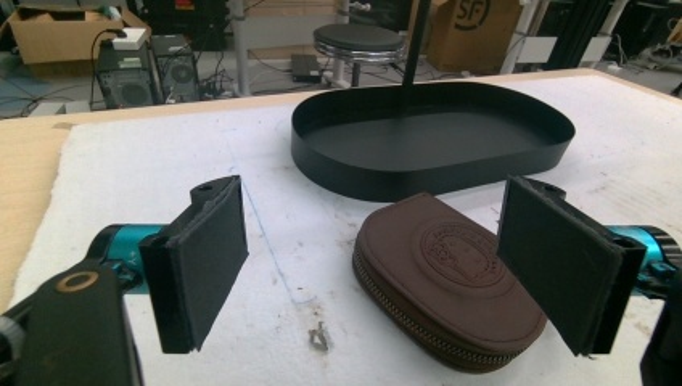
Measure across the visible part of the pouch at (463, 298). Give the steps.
Physical size: about 10.6 cm
Opposite edges: (376, 211), (518, 353)
Size in the image = sqrt((518 - 376)^2 + (353 - 211)^2) = 201 px
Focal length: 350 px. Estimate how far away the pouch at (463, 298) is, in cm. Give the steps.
Distance = focal length * physical size / size in the image = 350 * 10.6 / 201 = 18.5 cm
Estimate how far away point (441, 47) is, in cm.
255.4
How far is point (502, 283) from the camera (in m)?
0.185
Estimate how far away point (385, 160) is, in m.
0.326
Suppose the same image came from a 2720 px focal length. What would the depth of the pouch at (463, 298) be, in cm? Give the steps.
Distance = focal length * physical size / size in the image = 2720 * 10.6 / 201 = 143.4 cm
